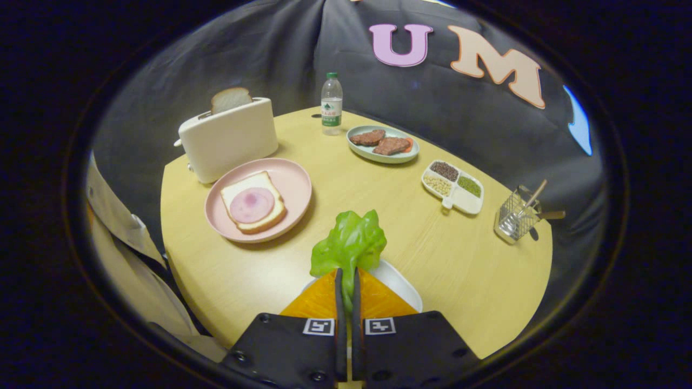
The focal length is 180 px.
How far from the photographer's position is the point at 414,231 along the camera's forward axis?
0.942ft

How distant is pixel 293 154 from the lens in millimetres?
442

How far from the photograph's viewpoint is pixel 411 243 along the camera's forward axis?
0.270 metres

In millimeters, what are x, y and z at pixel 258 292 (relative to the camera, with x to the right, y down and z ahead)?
(-130, 148, 194)

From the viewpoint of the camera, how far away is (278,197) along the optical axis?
0.943ft

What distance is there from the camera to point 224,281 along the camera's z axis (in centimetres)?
19.5

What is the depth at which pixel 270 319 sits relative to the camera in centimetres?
6.1

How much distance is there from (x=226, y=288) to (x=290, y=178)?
265 mm

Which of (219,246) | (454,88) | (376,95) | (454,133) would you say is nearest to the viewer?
(219,246)

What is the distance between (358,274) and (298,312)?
2.37 inches

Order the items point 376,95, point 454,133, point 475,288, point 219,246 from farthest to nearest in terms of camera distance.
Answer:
1. point 376,95
2. point 454,133
3. point 219,246
4. point 475,288

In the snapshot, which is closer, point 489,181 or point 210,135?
point 210,135

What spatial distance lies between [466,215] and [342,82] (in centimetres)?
83.9

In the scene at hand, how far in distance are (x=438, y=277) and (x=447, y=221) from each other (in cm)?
13.2

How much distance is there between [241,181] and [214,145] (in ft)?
0.383

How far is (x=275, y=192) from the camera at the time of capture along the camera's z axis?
0.295m

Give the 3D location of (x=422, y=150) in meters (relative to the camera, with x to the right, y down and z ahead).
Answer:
(0.224, -0.183, 0.500)

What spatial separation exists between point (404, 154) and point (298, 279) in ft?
1.378

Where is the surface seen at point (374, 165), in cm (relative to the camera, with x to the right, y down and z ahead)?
(5.8, -10.0, 41.8)

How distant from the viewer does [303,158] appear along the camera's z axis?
43.0 cm

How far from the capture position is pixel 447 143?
56.8 cm

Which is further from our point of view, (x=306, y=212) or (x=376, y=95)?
(x=376, y=95)
